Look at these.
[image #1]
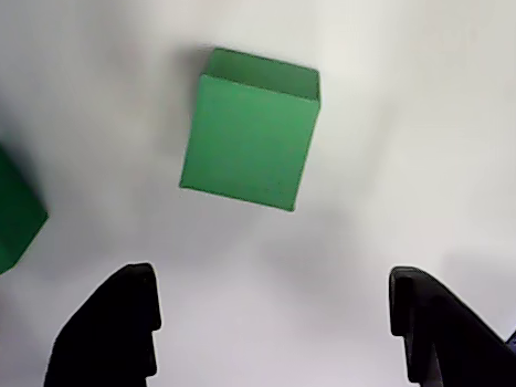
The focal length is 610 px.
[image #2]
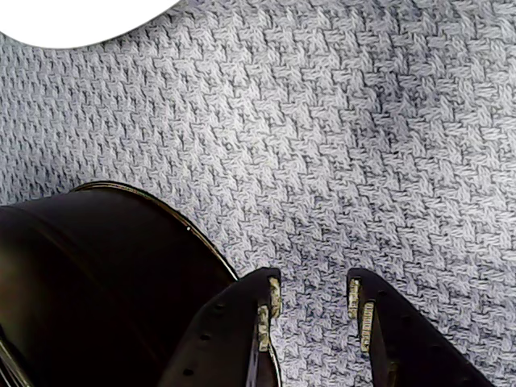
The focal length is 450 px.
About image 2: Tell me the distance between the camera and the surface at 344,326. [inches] The distance between the lens and the surface at 344,326 is 7.0 in.
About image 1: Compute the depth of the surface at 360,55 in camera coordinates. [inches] Relative to the camera, the surface at 360,55 sits at a depth of 4.4 in.
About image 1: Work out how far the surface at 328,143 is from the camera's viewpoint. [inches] The depth at the surface at 328,143 is 4.7 in.
